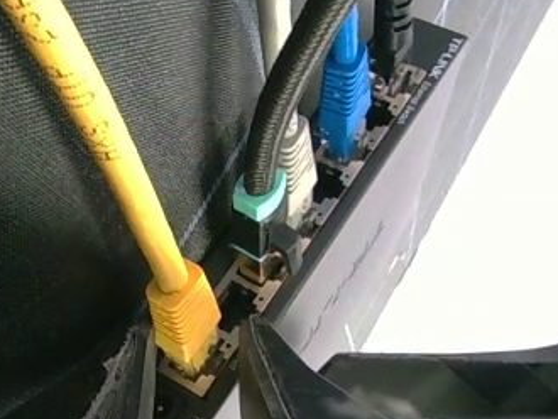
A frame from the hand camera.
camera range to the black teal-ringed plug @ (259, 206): 13.8 centimetres
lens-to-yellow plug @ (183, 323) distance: 12.7 centimetres
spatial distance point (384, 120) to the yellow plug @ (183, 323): 9.1 centimetres
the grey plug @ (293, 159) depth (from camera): 14.4 centimetres
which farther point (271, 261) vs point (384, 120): point (384, 120)
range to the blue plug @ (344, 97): 16.0 centimetres
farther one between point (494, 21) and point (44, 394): point (494, 21)
